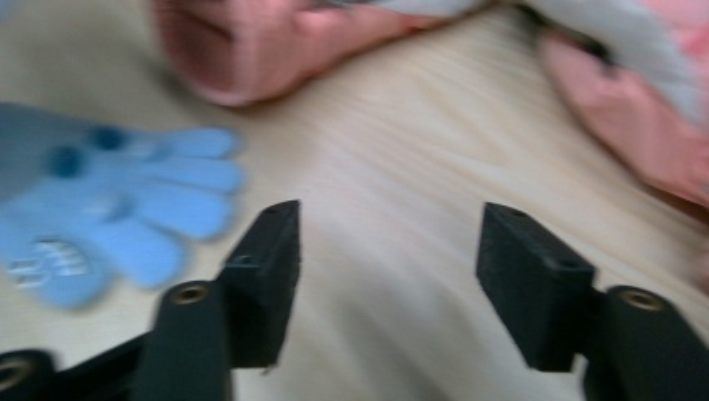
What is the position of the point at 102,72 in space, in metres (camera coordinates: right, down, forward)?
(-0.140, -0.071, 0.201)

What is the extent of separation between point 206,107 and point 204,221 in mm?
66

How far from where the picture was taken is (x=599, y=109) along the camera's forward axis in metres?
0.14

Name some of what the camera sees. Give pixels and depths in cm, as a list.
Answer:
- blue glove (126, 208): 15.0 cm

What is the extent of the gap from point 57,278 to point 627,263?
0.21 meters

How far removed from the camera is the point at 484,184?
0.15 metres

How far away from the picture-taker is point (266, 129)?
0.557 feet

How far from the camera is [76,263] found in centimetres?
13.8

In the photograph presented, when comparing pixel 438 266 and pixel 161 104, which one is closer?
pixel 438 266

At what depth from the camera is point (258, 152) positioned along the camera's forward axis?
0.16 meters

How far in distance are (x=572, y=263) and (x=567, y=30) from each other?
125 millimetres

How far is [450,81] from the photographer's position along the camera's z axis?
181mm

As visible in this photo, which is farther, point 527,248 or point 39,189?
point 39,189

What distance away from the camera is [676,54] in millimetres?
117

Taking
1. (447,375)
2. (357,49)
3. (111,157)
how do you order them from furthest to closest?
1. (357,49)
2. (111,157)
3. (447,375)

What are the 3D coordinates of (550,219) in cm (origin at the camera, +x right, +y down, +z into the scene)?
(7.5, 0.7, 13.8)

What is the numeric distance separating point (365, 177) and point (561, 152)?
0.08 m

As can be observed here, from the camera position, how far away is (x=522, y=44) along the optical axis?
0.19m
